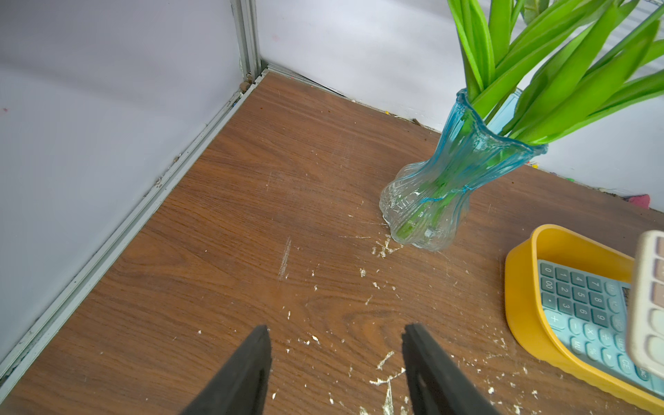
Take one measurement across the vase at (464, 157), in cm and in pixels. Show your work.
True span ≈ 18.5 cm
Edge pixels: (390, 229), (514, 110)
Apparent span = √((514 − 390)² + (229 − 110)²) = 172 px
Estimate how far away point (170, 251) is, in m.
0.286
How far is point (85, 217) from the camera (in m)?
0.277
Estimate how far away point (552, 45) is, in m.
0.145
